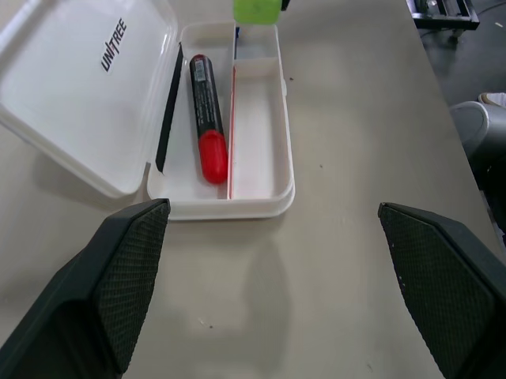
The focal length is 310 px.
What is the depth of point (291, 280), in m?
0.164
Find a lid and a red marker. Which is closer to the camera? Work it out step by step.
Lid: pixel (87, 65), depth ≈ 17.1 cm
Red marker: pixel (213, 157), depth ≈ 19.7 cm
Comparison: 17.1 < 19.7
Closer: lid
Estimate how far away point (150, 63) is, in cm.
23.3
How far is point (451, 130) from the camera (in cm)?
21.8
